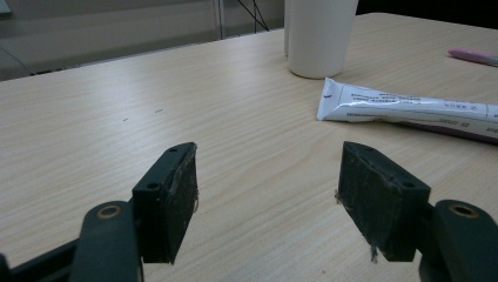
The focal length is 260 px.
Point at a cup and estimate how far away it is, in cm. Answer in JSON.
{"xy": [321, 19], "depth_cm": 26.8}
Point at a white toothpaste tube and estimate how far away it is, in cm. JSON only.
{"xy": [351, 102], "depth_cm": 22.4}
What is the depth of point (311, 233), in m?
0.143
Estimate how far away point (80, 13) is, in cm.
120.3
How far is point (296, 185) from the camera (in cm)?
17.2
